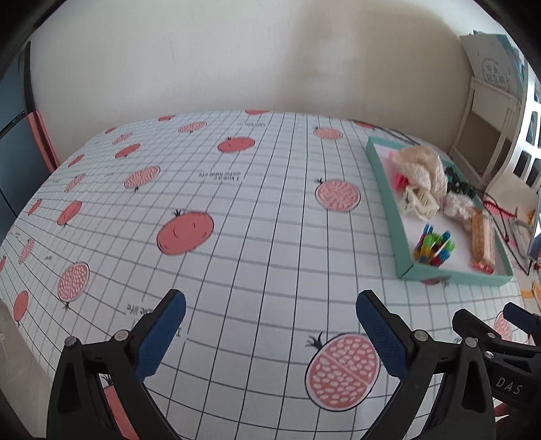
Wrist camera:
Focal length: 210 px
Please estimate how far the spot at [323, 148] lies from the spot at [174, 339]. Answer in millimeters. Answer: 373
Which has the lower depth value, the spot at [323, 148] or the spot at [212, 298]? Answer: spot at [212, 298]
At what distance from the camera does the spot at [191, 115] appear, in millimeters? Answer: 510
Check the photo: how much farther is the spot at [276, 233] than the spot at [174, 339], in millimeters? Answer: 79
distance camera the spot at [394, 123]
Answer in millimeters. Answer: 490
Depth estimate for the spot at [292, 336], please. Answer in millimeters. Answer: 156
